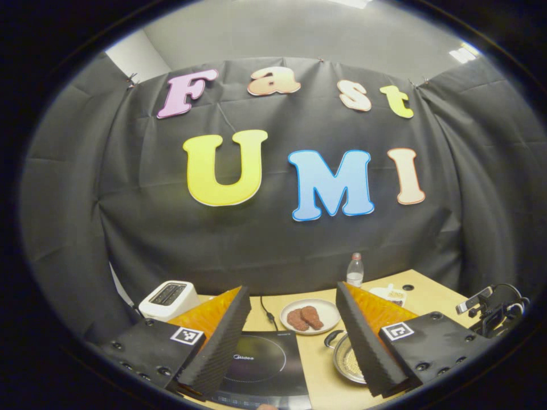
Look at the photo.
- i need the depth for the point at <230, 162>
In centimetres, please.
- 69.3 centimetres
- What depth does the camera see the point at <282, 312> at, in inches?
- 21.2 inches
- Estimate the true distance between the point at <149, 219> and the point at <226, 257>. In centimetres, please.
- 39.3 centimetres
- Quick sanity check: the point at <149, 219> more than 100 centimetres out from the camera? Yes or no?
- no
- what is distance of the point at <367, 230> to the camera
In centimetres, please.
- 70.7 centimetres
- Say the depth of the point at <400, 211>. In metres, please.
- 0.708 metres
